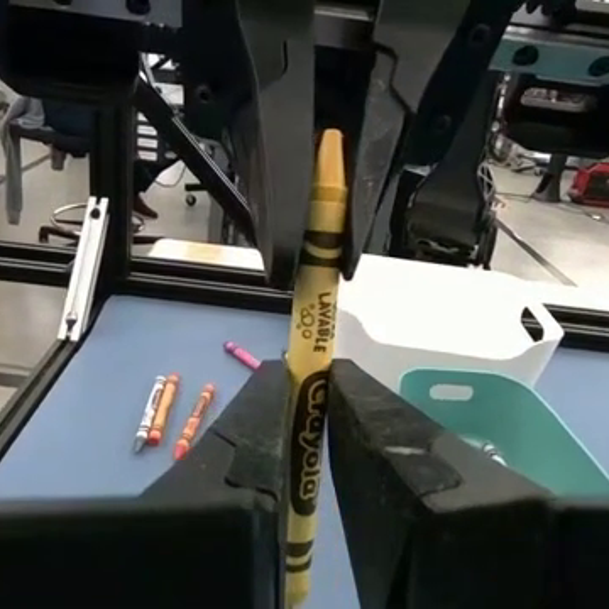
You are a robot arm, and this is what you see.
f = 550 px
**Is the yellow crayon @ x=312, y=345 less than 3 centimeters from the gripper's fingertips?**
yes

